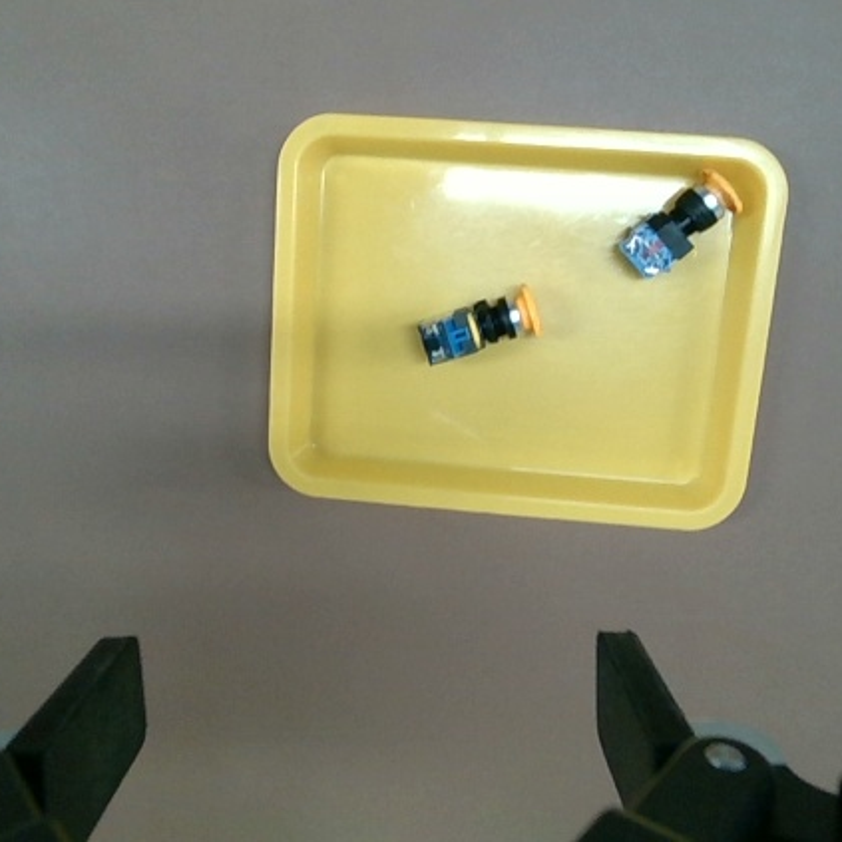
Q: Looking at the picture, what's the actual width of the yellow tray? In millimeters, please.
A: about 330 millimeters
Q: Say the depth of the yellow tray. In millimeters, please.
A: about 550 millimeters
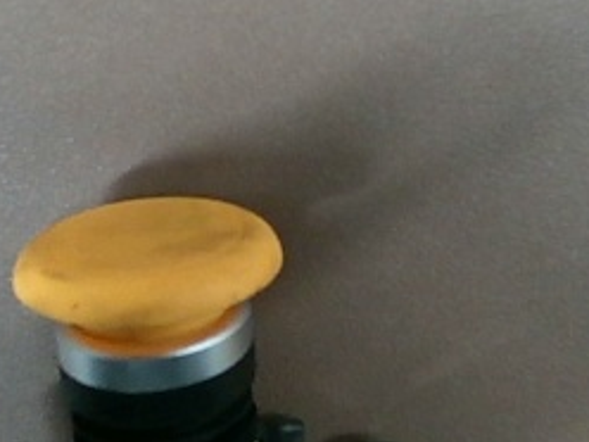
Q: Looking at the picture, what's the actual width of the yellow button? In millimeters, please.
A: about 37 millimeters
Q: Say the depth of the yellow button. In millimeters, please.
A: about 129 millimeters
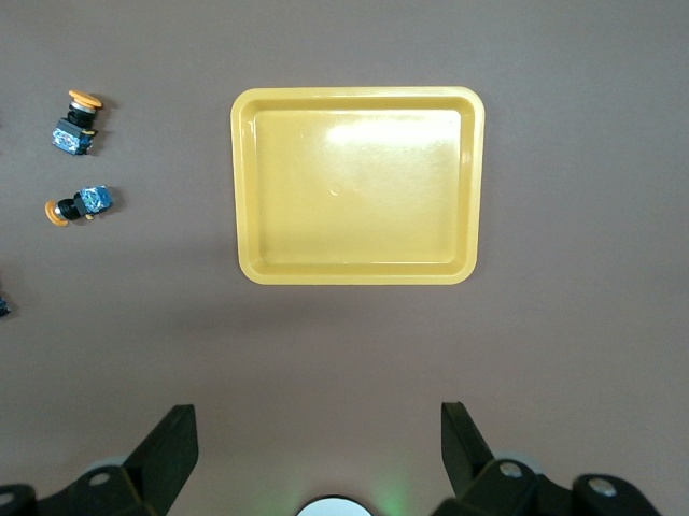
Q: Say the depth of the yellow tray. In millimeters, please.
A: about 585 millimeters
